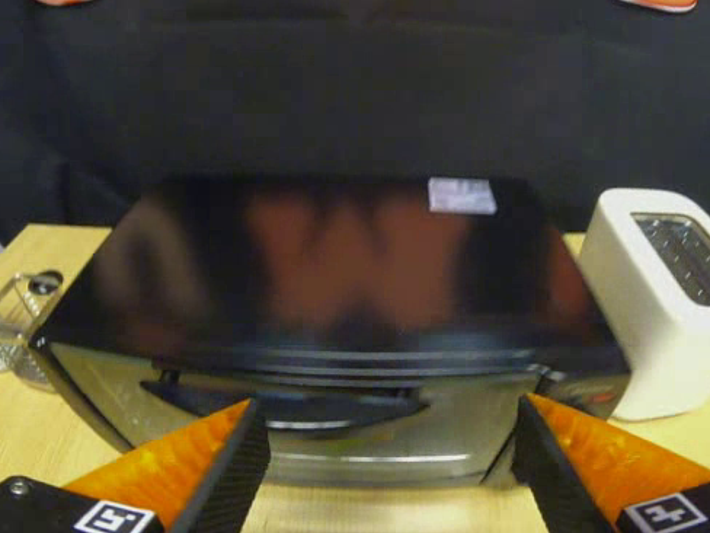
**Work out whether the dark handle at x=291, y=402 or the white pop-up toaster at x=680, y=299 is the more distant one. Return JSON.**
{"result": "white pop-up toaster"}

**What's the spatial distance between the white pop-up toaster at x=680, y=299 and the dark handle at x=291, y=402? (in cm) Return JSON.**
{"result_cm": 26.9}

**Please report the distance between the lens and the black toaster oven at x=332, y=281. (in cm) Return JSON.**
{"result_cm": 26.1}

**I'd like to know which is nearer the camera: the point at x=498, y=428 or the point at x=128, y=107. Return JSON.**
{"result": "point at x=498, y=428"}

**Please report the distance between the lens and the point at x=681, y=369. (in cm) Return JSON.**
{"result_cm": 30.1}

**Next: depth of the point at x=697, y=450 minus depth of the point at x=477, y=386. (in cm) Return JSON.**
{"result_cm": 11.3}

